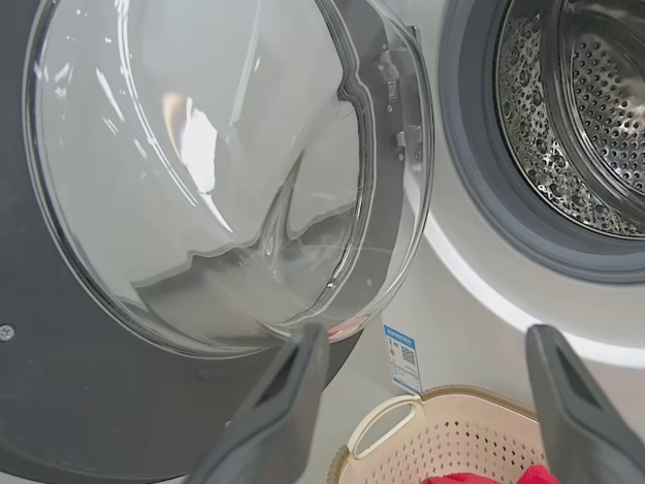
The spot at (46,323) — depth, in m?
Roughly 0.252 m
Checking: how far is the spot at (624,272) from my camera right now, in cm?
Roughly 40.2 cm
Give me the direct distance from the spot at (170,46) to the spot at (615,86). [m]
Roughly 0.644 m
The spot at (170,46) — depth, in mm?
Roughly 259 mm
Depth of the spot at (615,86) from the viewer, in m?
Roughly 0.673 m
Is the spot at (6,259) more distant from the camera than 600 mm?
No
